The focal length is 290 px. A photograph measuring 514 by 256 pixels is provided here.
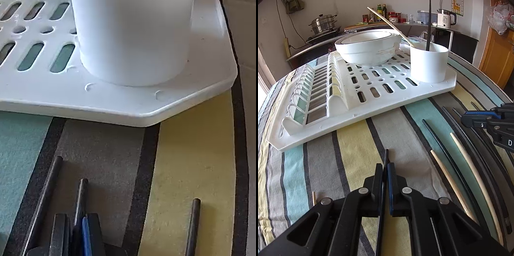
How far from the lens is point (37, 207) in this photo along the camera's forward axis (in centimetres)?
12.8

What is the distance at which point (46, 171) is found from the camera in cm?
14.0

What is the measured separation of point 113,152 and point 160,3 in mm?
77

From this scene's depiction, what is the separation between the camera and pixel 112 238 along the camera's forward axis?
0.122 metres

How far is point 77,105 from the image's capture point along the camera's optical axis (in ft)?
0.483

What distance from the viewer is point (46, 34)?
0.654 feet

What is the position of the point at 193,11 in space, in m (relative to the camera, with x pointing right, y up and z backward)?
(0.054, 0.090, -0.212)

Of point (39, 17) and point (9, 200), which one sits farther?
point (39, 17)

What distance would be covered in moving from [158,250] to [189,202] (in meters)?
0.028

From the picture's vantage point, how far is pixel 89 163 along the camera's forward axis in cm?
14.5

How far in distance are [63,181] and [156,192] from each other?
0.150 ft

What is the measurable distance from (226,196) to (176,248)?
0.038m

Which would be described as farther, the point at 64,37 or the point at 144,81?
the point at 64,37

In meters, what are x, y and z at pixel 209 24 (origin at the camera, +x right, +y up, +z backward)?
(0.061, 0.075, -0.198)

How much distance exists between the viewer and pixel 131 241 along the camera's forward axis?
0.402 feet

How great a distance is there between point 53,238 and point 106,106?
7.3 centimetres

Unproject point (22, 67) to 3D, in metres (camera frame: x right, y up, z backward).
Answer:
(-0.067, 0.040, -0.177)

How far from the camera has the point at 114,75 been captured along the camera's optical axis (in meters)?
0.157

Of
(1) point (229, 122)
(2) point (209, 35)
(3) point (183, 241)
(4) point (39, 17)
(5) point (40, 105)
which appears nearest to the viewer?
(3) point (183, 241)

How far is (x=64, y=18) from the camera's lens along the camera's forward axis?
213 mm

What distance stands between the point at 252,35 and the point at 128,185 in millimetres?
173

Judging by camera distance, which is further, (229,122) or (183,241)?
(229,122)

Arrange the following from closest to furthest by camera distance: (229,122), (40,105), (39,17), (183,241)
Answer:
(183,241), (40,105), (229,122), (39,17)
